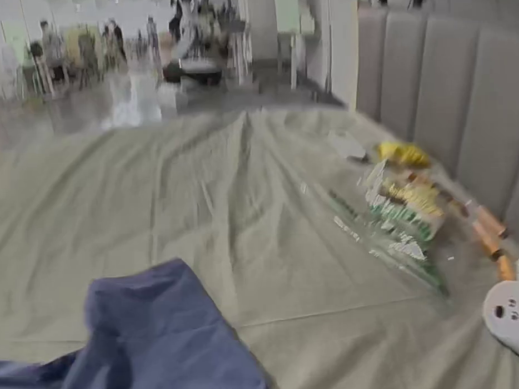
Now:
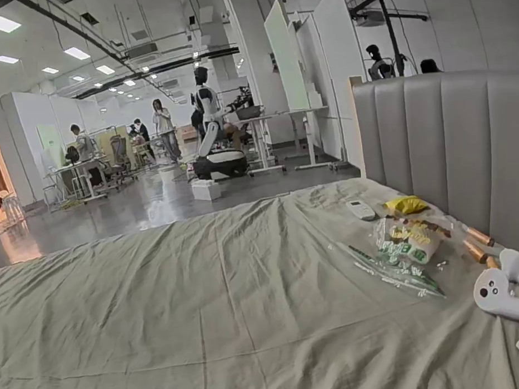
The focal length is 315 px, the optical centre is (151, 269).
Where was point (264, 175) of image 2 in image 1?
[238, 91]
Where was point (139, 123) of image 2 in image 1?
[113, 23]
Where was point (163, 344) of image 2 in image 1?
[49, 300]
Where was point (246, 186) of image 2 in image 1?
[216, 98]
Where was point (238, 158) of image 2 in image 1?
[212, 70]
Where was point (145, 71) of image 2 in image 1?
out of view
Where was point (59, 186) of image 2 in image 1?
[19, 83]
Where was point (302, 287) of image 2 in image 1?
[255, 237]
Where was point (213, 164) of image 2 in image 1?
[184, 72]
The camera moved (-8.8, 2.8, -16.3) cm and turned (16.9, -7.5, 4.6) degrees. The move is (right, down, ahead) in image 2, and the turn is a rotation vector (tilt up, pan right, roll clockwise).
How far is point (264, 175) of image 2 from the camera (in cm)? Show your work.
In image 1: (238, 91)
Lens distortion: too large to triangulate
Estimated depth ≈ 370.2 cm
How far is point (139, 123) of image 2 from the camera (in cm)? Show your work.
In image 1: (113, 23)
Lens distortion: too large to triangulate
Estimated depth ≈ 660.6 cm
